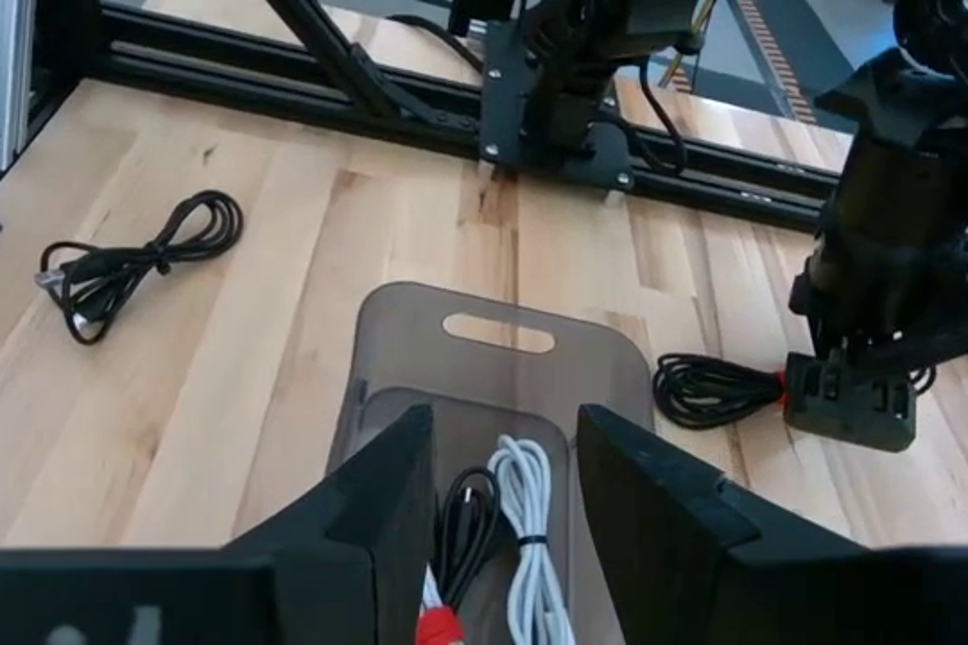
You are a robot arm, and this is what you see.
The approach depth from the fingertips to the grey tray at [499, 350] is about 24 centimetres.
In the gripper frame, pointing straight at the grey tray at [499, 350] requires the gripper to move down.
